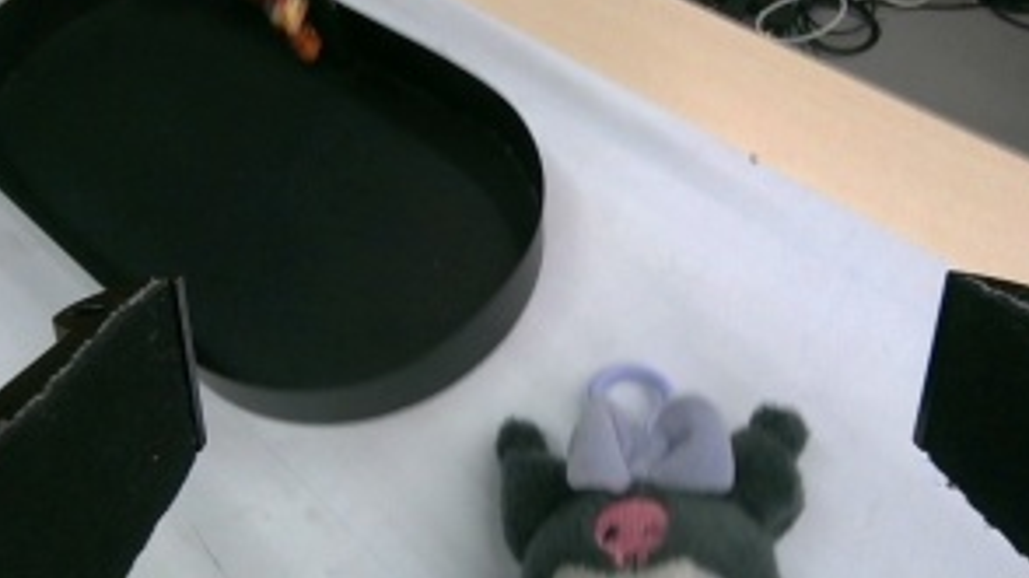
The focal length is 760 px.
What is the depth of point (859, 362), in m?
0.25
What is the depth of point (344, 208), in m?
0.30
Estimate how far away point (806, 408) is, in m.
0.24
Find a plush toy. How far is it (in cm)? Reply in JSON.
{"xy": [642, 527], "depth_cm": 18.4}
